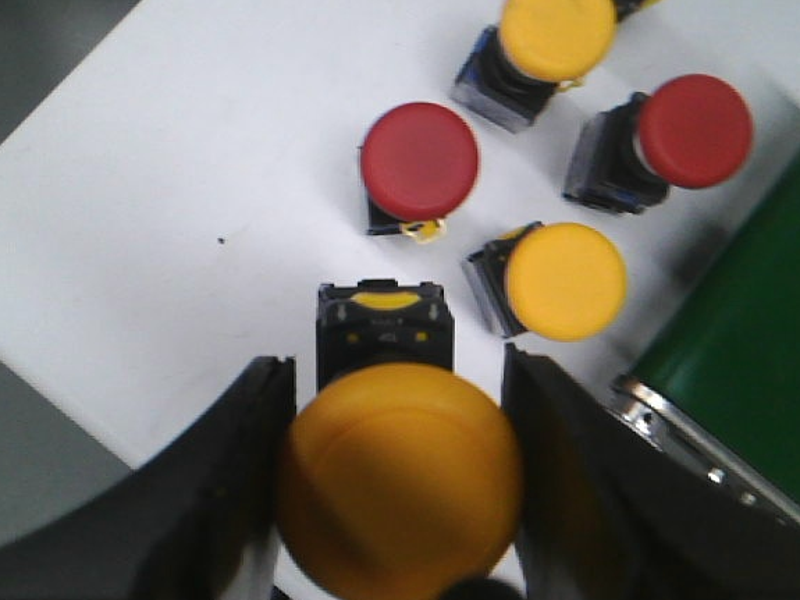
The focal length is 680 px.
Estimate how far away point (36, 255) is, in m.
0.27
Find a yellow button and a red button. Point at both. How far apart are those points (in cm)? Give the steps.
Yellow button: at (566, 274), depth ≈ 21.4 cm
Red button: at (418, 151), depth ≈ 21.2 cm
Offset across the image ≈ 6.1 cm
Depth offset = 21.4 - 21.2 = 0.2 cm
Straight-line distance = sqrt(offset across the image^2 + depth offset^2) = sqrt(6.1^2 + 0.2^2) = 6.1 cm
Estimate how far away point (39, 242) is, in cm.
26.9
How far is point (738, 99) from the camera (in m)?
0.23
